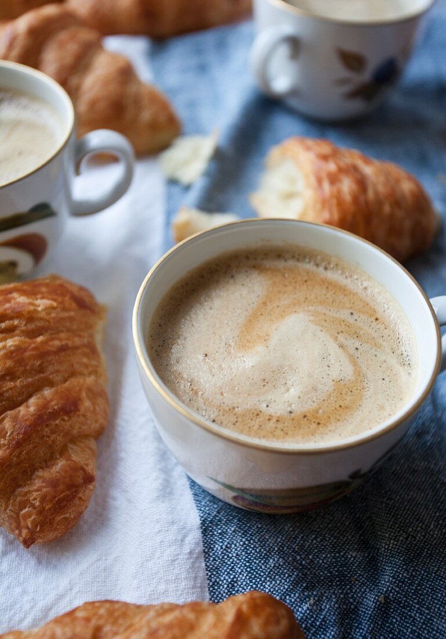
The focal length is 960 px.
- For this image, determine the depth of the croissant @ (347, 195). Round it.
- about 39cm
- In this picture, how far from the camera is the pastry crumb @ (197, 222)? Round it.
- about 40cm
